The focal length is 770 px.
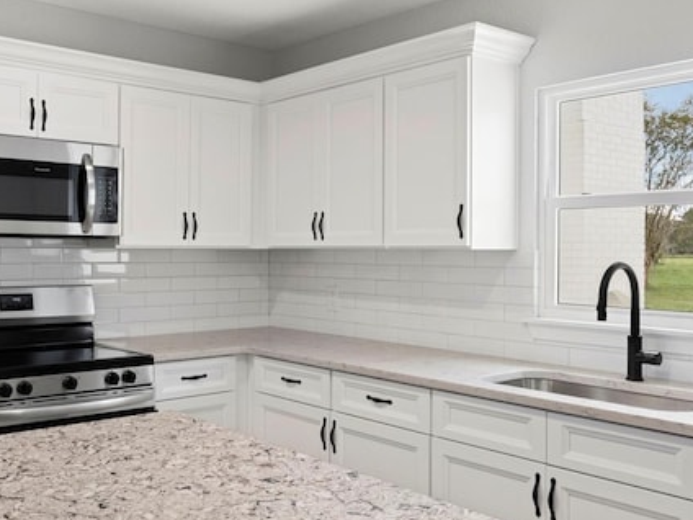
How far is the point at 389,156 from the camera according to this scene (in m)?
3.59

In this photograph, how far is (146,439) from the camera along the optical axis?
177cm

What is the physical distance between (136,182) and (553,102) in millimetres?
1997

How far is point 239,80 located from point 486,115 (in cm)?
145

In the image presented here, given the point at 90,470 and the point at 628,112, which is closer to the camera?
the point at 90,470

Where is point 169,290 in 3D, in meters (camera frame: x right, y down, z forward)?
(-1.01, 0.17, 4.31)

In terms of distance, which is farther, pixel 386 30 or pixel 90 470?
pixel 386 30

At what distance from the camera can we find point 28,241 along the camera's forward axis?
371 cm

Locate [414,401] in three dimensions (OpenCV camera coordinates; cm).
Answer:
(26, 55, 304)

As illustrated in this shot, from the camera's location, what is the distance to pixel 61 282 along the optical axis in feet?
12.6

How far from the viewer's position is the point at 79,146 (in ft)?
11.5

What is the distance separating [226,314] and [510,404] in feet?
7.51

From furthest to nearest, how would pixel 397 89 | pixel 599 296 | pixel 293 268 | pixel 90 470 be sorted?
pixel 293 268 → pixel 397 89 → pixel 599 296 → pixel 90 470

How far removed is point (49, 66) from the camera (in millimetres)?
3435

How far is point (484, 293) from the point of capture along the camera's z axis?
3.64m

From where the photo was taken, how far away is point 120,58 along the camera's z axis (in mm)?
3975

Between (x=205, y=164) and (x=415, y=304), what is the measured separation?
52.5 inches

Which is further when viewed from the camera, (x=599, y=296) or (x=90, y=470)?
(x=599, y=296)

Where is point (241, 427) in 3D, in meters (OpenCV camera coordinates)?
(-0.53, 0.84, 3.81)

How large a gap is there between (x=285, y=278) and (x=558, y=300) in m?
1.81

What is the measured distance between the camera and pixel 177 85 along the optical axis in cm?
391

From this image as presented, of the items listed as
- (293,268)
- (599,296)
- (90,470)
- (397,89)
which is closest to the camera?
(90,470)

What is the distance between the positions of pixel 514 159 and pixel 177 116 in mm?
1700
